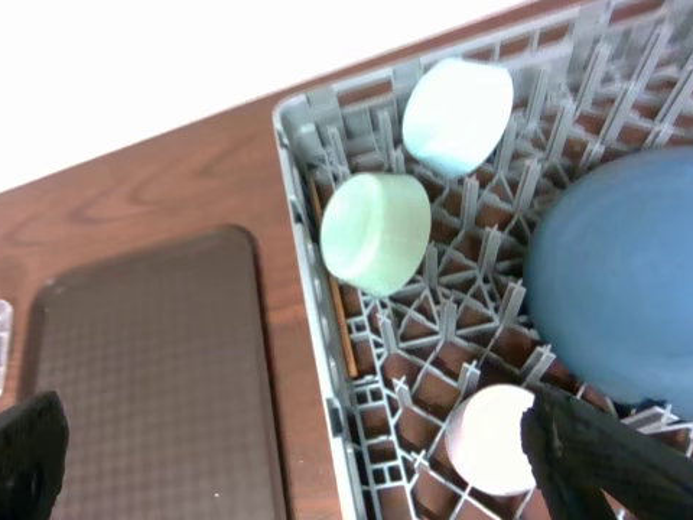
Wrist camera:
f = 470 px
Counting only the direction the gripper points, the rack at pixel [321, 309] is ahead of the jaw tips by 29.2 cm.
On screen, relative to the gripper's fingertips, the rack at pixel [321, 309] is higher.
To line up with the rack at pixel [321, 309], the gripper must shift right.
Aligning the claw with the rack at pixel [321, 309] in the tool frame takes 2.8 cm right and 14.5 cm down.
